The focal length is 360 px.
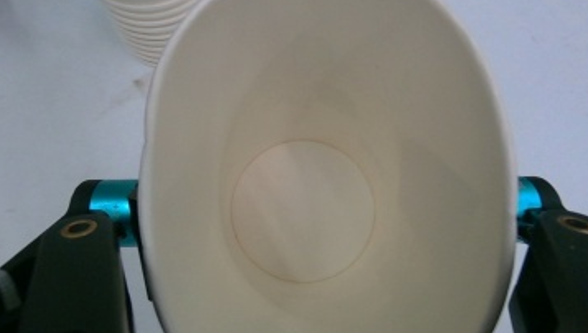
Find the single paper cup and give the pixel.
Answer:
[323,193]

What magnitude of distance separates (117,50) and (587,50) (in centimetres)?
31.4

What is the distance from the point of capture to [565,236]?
0.067 meters

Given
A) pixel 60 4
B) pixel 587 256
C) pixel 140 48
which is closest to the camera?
pixel 587 256

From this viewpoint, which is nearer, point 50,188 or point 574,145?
point 50,188

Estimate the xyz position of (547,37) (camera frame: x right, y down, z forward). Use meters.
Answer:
(0.173, -0.088, 0.254)

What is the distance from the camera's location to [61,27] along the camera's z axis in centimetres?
23.6

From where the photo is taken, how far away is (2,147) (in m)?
0.203

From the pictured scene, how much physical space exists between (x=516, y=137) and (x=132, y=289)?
23.8cm

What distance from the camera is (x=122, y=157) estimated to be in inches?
8.08

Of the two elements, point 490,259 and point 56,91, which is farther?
point 56,91

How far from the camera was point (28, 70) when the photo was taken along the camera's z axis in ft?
0.732

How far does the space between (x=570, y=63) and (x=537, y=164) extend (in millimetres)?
82

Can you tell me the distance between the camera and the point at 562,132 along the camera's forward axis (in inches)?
8.96

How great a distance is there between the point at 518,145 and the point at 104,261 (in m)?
0.236

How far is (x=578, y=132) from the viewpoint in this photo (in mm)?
228

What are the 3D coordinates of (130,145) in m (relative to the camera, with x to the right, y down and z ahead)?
(-0.097, -0.012, 0.208)

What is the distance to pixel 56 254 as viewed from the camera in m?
0.057
